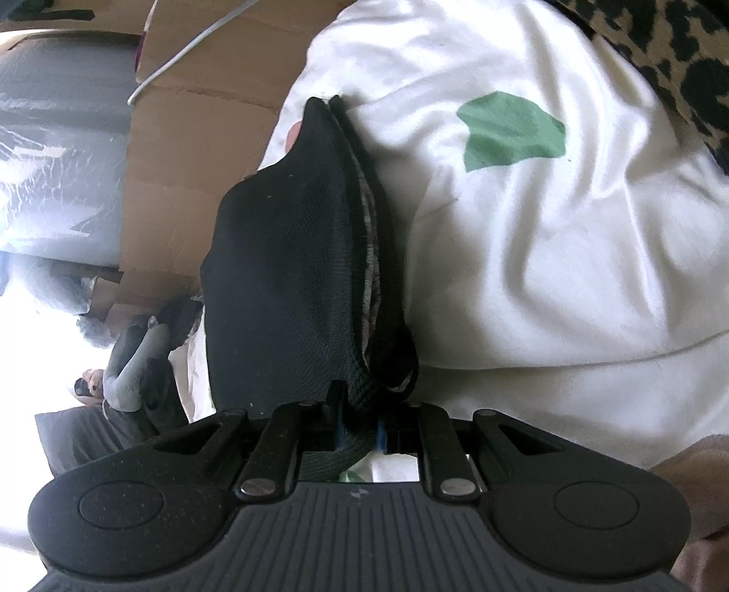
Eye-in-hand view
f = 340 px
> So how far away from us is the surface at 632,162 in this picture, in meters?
0.069 m.
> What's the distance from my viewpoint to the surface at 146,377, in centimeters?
63.1 cm.
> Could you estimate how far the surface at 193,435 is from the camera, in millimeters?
76 mm.
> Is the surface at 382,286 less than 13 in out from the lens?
Yep.
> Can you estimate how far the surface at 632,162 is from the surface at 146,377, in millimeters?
821 mm.
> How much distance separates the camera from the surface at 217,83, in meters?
0.317 m.
